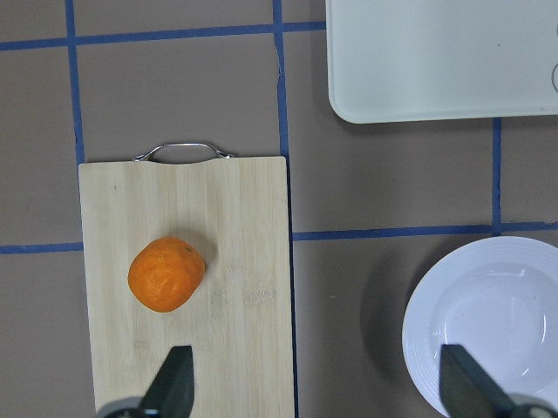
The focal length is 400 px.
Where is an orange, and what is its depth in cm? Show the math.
Location: (166, 273)
Edges: (142, 302), (188, 245)
Apparent size = sqrt((188 - 142)^2 + (302 - 245)^2) = 73 px
True size ≈ 7.7 cm
Distance from the camera = focal length * true size / apparent size = 400 * 7.7 / 73 = 42.2 cm
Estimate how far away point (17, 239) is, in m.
0.492
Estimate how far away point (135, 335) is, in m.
0.485
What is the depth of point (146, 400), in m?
0.113
